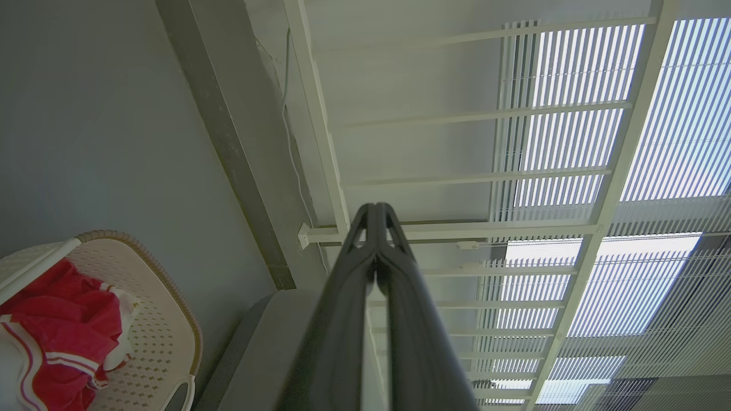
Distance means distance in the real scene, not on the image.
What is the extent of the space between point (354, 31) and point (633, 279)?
1464mm

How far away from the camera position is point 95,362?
33.8cm

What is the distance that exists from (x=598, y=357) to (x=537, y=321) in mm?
572

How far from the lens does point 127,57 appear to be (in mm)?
486

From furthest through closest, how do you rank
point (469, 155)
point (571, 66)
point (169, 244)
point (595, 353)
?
1. point (595, 353)
2. point (469, 155)
3. point (571, 66)
4. point (169, 244)

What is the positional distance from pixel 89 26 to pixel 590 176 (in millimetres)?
1278

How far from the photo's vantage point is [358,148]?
1047 mm

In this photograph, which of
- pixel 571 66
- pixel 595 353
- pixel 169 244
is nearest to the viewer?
pixel 169 244

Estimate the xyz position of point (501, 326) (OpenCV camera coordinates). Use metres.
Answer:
(0.614, 0.587, 1.242)

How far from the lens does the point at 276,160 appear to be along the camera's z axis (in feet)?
2.86

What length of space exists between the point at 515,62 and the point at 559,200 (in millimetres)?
490

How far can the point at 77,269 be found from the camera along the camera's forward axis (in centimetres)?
36.6

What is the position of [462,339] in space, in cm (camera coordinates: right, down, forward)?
(46.4, 68.1, 131.8)

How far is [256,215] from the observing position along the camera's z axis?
0.81 m

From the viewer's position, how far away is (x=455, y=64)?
868mm

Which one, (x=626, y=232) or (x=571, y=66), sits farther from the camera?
(x=626, y=232)

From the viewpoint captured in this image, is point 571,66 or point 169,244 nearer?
point 169,244

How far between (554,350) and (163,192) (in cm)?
157.2

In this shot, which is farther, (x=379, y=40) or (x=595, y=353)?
(x=595, y=353)

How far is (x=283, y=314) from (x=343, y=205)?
1.232ft

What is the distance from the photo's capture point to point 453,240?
44.00 inches

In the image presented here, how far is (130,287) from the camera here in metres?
0.40

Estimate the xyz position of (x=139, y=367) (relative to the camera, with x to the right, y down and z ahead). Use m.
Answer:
(-0.363, 0.276, 0.427)
